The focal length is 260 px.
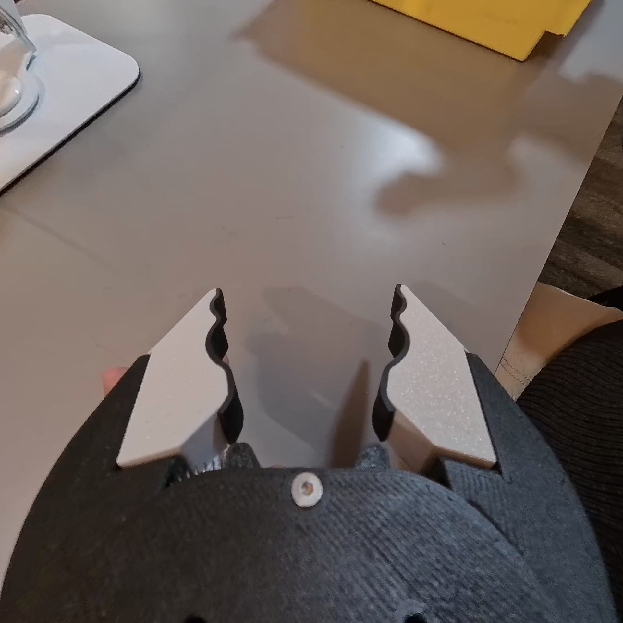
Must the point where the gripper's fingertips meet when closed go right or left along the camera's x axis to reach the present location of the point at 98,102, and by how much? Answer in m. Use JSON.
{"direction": "left", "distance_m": 0.190}

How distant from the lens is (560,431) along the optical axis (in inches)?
7.44

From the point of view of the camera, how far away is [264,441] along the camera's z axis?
15.4 cm

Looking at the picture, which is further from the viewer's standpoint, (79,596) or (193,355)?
(193,355)

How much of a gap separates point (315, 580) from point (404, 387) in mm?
48

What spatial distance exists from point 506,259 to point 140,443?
0.23 m

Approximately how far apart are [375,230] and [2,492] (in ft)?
0.92

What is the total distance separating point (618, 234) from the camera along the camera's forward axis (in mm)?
1027

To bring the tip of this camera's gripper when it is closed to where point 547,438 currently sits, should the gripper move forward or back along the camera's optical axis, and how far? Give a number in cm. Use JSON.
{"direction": "forward", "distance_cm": 3.8}

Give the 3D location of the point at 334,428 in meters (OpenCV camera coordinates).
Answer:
(0.014, 0.070, 0.156)

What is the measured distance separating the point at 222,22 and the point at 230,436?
0.40m

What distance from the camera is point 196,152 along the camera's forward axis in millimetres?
220

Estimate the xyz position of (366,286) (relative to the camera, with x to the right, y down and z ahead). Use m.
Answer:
(0.039, -0.018, 0.184)

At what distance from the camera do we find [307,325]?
0.17 m

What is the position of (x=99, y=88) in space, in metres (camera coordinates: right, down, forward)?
(-0.193, -0.203, 0.238)

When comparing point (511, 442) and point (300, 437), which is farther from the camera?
point (300, 437)

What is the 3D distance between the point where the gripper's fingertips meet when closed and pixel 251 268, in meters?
0.06

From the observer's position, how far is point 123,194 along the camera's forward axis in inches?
8.16

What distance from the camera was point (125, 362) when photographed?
0.551 ft

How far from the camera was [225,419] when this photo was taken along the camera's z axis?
68 millimetres

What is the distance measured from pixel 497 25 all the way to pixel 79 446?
409 mm

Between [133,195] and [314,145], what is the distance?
0.15 metres

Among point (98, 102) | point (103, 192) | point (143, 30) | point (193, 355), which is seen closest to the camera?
point (193, 355)

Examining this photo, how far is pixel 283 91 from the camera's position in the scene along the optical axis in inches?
9.51

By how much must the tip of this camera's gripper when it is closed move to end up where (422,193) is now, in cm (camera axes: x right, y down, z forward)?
(8.8, -7.9, 5.4)

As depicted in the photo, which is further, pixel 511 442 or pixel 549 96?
pixel 549 96

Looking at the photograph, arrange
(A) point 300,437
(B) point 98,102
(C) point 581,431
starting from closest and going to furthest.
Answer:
(A) point 300,437 < (C) point 581,431 < (B) point 98,102
